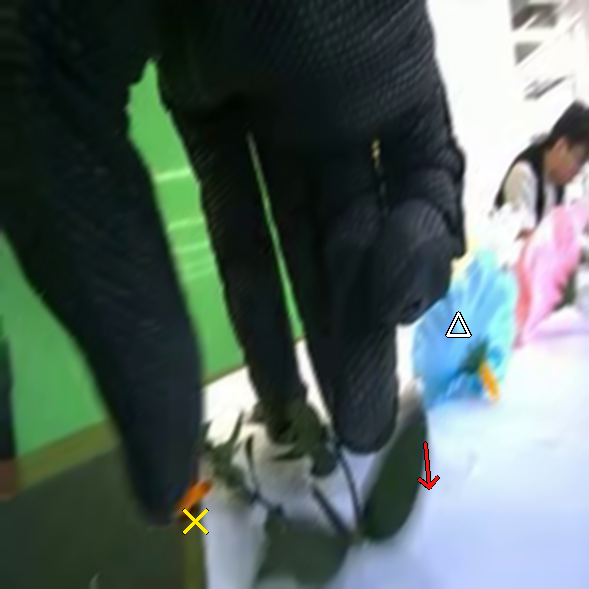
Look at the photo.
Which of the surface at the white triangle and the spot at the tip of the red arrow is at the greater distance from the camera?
The surface at the white triangle.

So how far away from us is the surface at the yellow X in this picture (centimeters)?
9.8 cm.

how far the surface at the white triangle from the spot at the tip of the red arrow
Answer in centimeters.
4.4 cm.

